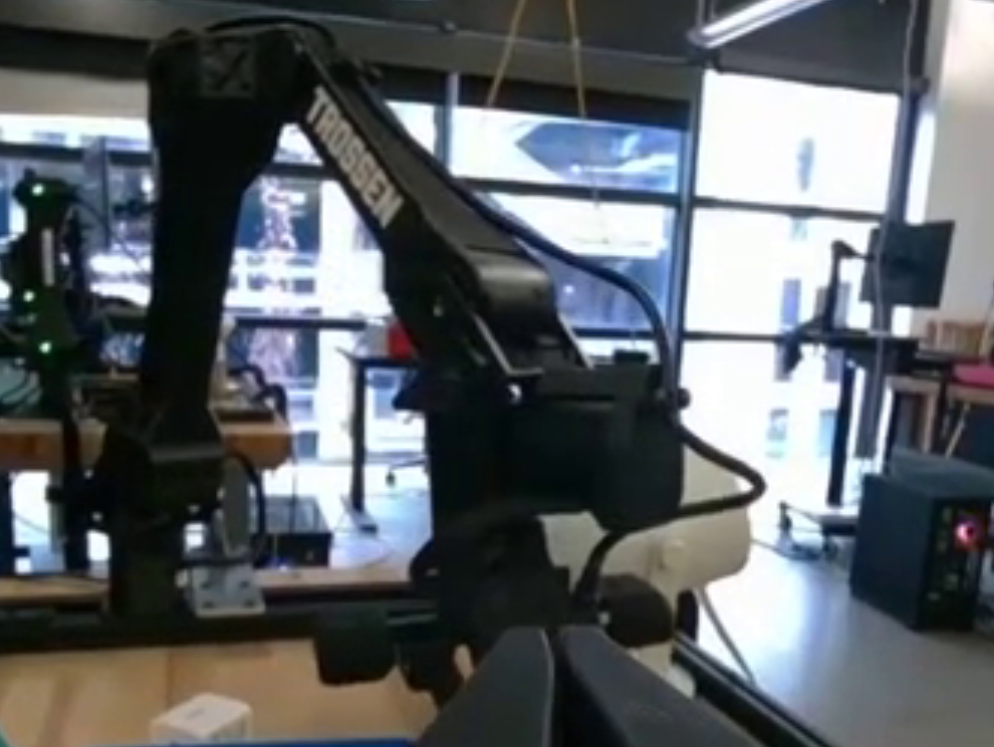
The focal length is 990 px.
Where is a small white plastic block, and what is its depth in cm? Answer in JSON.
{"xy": [212, 718], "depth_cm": 54.2}
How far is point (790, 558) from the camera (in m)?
4.017
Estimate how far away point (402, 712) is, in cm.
62.2
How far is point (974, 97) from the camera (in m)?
4.348
